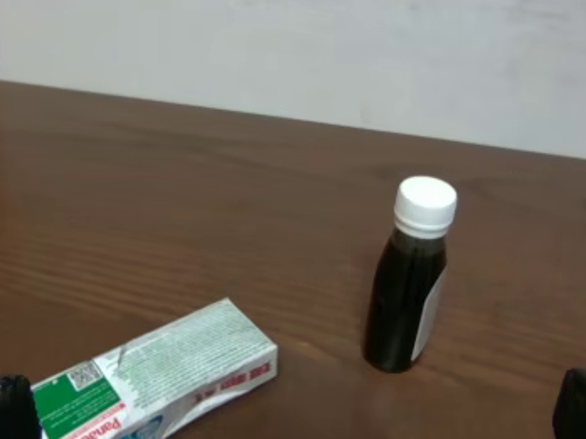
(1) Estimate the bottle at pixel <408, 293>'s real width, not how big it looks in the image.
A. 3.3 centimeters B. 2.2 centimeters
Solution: A
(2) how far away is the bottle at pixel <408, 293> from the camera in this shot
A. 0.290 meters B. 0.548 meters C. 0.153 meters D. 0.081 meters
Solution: A
